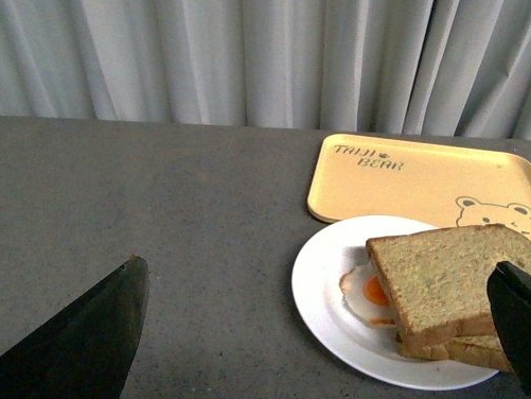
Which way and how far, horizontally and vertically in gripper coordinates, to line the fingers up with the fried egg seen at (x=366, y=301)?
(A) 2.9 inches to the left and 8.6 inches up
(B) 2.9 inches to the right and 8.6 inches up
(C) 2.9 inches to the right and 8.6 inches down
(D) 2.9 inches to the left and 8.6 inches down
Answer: C
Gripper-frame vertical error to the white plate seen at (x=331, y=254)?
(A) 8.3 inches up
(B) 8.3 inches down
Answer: B
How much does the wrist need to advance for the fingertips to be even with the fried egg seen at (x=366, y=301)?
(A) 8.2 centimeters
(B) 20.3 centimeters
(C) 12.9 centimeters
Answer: B
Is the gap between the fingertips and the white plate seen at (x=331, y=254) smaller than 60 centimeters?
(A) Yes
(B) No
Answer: A
